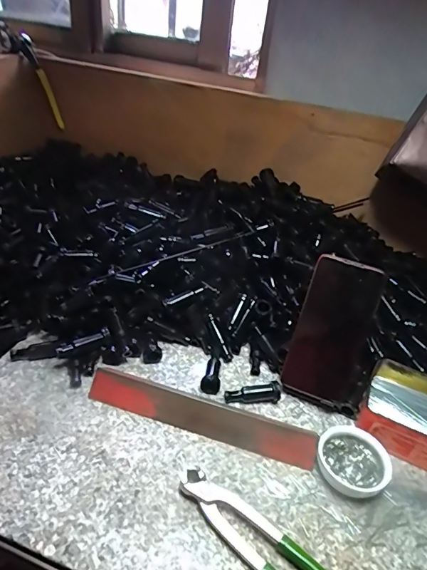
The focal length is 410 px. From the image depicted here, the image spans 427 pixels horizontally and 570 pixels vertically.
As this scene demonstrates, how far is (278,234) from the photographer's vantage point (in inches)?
24.19

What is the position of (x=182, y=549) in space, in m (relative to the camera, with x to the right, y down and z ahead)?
(-0.027, 0.232, 0.360)

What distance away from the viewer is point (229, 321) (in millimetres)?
546

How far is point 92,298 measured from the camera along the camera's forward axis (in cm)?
53.6

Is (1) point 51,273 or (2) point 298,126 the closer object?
(1) point 51,273

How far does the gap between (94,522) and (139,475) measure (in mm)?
58

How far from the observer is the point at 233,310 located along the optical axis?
1.812ft

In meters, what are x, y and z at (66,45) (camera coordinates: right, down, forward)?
(-0.293, -0.476, 0.819)

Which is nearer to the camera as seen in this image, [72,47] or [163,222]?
[163,222]

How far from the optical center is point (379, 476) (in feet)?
1.376

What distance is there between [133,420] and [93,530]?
0.392ft

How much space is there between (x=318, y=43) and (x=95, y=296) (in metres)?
0.605

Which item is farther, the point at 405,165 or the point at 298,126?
the point at 298,126

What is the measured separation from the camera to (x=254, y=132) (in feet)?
2.332

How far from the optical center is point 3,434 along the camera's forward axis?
0.429m

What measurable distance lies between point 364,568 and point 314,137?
1.957 feet

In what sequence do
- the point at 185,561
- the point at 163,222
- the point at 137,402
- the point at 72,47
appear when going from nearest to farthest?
1. the point at 185,561
2. the point at 137,402
3. the point at 163,222
4. the point at 72,47

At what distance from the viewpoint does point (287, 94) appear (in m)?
0.784

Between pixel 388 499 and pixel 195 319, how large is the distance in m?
0.304

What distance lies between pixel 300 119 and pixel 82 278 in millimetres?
435

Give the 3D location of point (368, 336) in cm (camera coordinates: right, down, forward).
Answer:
(19.4, 6.5, 51.5)

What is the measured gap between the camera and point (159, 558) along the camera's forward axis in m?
0.352

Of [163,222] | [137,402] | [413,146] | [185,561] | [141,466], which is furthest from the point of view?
[163,222]
